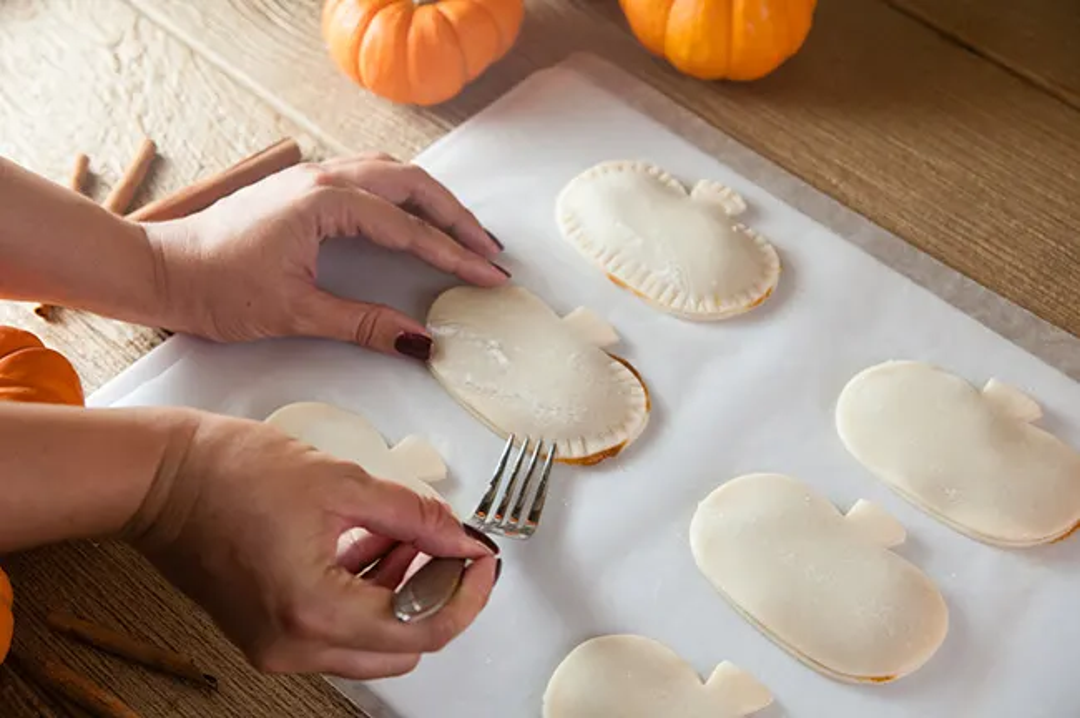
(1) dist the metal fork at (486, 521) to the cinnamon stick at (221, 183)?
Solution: 9 inches.
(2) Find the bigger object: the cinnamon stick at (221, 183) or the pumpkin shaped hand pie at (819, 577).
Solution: The pumpkin shaped hand pie.
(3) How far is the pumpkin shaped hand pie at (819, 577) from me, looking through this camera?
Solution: 31 inches.
